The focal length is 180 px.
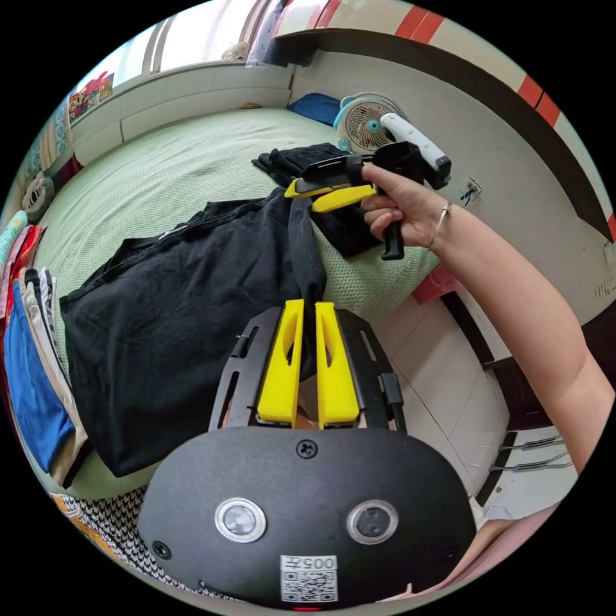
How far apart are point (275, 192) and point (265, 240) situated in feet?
0.484

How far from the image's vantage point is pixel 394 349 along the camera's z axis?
0.917 m

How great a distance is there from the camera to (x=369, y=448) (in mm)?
46

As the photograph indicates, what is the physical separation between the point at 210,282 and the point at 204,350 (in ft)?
0.345

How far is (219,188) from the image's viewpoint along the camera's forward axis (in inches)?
13.43

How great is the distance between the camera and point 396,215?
0.614 feet

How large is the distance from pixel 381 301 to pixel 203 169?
1.963ft

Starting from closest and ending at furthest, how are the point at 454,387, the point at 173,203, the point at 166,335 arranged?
the point at 166,335 < the point at 173,203 < the point at 454,387

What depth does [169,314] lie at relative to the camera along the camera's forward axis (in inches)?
8.78

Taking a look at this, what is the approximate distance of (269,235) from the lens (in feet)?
1.010

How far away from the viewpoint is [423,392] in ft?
2.875

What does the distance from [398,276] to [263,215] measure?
12.79 inches

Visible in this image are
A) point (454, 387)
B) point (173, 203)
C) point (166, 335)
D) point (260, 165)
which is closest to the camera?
point (166, 335)

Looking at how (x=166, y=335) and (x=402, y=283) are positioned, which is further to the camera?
(x=402, y=283)

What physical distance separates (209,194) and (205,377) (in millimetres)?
396

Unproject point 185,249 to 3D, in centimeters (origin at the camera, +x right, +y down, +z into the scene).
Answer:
(-22.1, -10.9, 25.8)

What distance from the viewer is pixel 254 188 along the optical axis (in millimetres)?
361

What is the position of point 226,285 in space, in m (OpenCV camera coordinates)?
(-0.130, -0.040, 0.257)

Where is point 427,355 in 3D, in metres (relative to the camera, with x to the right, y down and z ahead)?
(0.716, 0.270, 0.964)

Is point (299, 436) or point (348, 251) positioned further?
point (348, 251)

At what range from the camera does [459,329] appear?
3.711 feet

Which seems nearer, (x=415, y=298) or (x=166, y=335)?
(x=166, y=335)

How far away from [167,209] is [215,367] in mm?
371
